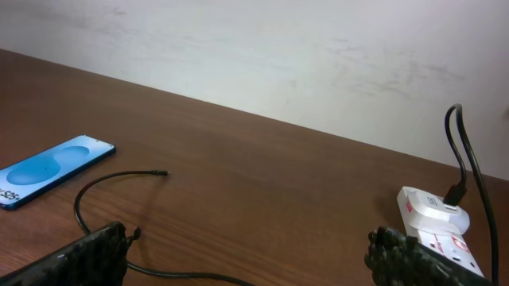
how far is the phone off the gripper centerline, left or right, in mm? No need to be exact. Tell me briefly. It comes to 283 millimetres to the left.
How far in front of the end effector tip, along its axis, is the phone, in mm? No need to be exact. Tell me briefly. About 211 millimetres.
